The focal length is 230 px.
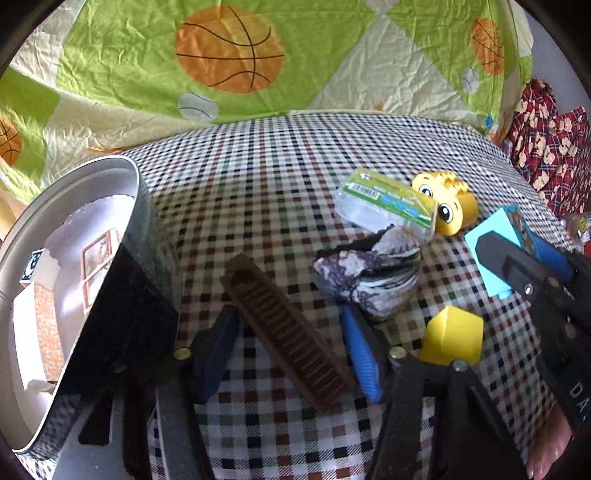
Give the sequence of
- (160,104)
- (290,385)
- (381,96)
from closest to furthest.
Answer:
(290,385) < (160,104) < (381,96)

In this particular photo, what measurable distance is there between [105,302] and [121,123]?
0.38 m

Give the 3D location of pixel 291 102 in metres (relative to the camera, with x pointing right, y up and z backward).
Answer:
(0.005, 0.251, -0.318)

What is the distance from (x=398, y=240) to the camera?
0.12 metres

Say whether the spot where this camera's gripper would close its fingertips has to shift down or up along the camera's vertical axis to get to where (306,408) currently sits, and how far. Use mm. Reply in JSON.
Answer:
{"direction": "down", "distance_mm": 43}

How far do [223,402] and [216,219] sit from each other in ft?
0.44

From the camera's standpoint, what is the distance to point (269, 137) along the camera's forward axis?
0.910ft

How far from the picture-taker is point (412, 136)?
0.29 metres

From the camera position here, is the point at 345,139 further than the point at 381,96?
No

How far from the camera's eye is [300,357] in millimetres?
97

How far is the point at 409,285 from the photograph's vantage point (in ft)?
0.33

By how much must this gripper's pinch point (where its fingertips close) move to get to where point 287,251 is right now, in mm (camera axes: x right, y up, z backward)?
(0, 36, -25)

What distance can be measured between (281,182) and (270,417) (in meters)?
0.19

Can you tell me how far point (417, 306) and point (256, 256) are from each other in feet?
0.37

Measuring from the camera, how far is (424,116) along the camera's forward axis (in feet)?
1.11

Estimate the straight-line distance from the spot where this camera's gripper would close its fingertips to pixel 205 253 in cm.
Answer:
7.3

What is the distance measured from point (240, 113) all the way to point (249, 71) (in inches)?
3.17

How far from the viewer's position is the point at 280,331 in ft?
0.34

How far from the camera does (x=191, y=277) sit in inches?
5.64

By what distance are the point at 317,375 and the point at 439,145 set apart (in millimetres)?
381

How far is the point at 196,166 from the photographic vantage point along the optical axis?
0.783 feet

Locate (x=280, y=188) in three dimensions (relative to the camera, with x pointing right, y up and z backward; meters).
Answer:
(-0.007, 0.059, -0.202)

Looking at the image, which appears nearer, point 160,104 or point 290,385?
point 290,385

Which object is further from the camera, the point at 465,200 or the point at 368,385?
the point at 465,200

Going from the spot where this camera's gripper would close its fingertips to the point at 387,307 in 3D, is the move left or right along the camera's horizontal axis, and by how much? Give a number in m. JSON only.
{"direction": "right", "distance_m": 0.046}

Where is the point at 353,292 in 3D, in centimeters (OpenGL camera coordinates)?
(3.2, -2.0, -10.7)

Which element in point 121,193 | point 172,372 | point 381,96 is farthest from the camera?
point 381,96
